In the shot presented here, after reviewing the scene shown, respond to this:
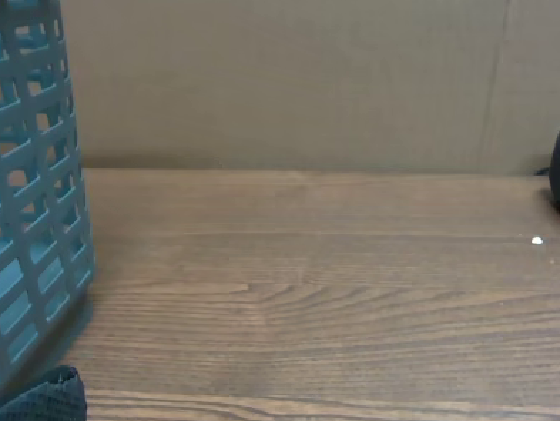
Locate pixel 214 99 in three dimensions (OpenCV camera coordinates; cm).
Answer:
(-8.3, -14.3, 61.3)

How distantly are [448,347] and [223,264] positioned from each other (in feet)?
0.700

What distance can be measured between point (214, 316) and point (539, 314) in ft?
0.851

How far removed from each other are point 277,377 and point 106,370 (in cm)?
12.0

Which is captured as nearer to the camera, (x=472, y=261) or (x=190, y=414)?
(x=190, y=414)

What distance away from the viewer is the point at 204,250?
461 mm

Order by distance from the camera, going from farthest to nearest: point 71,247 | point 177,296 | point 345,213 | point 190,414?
point 345,213 > point 177,296 > point 71,247 > point 190,414

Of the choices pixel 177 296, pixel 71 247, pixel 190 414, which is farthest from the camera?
pixel 177 296

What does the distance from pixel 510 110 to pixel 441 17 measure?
5.68 inches

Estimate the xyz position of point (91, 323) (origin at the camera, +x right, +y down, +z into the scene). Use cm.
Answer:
(-14.7, 8.9, 37.6)

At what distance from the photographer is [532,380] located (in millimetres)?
292

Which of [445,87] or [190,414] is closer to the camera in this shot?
[190,414]

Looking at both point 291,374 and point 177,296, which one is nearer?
point 291,374

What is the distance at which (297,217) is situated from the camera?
1.674ft

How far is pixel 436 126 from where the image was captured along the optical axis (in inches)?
22.88

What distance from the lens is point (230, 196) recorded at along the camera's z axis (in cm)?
56.6

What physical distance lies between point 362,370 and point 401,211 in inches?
9.34

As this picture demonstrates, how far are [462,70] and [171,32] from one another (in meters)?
0.356

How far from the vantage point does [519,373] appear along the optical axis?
0.297 meters

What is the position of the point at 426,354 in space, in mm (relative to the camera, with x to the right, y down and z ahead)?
(105, 103, 320)

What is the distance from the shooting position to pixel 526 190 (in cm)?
53.9

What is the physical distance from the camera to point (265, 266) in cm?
43.2

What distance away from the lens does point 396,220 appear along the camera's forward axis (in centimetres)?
49.2
